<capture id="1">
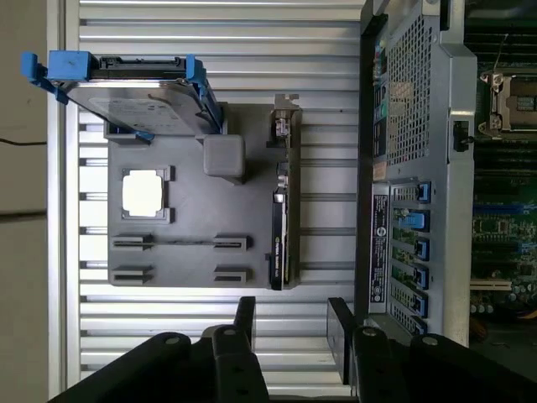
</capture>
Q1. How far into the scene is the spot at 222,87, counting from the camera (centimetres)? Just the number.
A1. 37.8

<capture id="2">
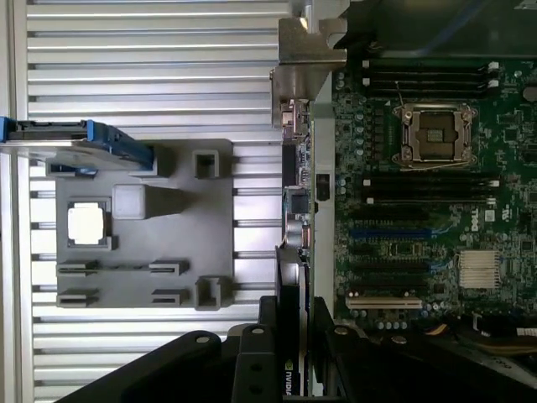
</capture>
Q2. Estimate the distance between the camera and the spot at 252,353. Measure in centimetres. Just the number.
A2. 9.6

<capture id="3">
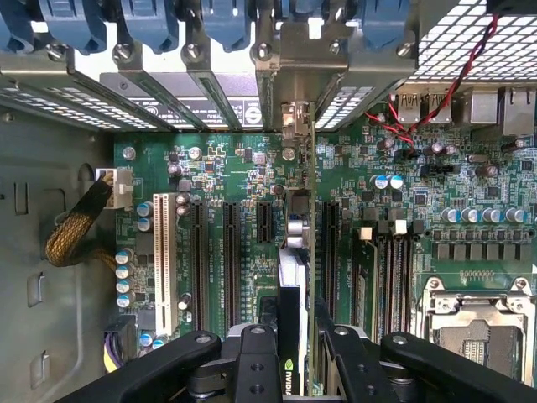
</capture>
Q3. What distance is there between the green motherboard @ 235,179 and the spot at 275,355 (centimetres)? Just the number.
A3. 12.9

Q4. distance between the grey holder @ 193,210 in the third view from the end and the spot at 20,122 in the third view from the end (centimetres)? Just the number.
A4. 122.3

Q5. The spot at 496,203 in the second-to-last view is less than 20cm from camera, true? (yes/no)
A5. No

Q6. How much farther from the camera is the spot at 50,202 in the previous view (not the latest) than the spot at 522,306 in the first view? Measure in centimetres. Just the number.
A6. 6.0

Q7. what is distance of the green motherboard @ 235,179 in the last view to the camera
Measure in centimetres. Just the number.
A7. 20.5

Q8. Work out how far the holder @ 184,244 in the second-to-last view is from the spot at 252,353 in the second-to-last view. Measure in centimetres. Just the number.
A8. 32.5

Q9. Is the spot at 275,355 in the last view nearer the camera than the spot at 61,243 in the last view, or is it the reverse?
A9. spot at 275,355 in the last view

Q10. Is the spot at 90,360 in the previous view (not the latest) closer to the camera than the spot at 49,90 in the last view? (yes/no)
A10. No

